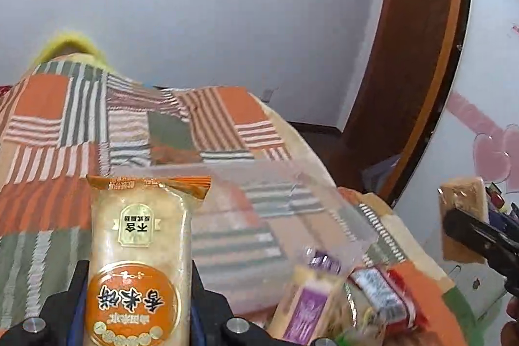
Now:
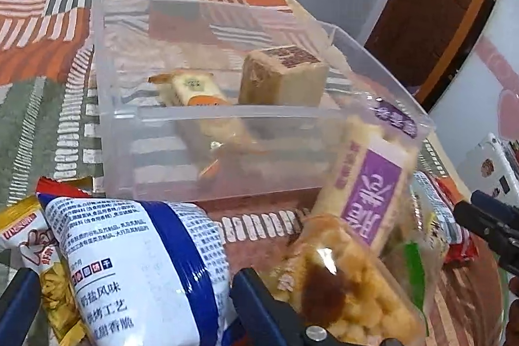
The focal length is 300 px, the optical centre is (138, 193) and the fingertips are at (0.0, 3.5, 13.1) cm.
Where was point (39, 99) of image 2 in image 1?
[76, 246]
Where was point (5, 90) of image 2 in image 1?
[47, 236]
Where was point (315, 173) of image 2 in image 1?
[279, 294]
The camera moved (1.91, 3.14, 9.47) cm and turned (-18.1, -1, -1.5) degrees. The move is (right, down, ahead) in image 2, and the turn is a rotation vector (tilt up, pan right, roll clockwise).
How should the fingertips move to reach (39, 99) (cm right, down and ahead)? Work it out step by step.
In image 1: (76, 246)
Lens distortion: too large to triangulate
Estimated depth: about 22.5 cm
Right of the camera: about -8.0 cm
Down from the camera: about -7.6 cm
From the fingertips = (right, down, depth) - fingertips = (-8.0, -7.6, 22.5) - (0.0, 3.5, 13.1) = (-8.0, -11.1, 9.4) cm
Between the fingers? no
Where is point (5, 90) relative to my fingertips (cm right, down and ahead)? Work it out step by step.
In image 1: (47, 236)
Lens distortion: too large to triangulate
Estimated depth: about 23.0 cm
Right of the camera: about -11.5 cm
Down from the camera: about -8.9 cm
From the fingertips = (right, down, depth) - fingertips = (-11.5, -8.9, 23.0) - (0.0, 3.5, 13.1) = (-11.5, -12.4, 9.9) cm
Between the fingers? no
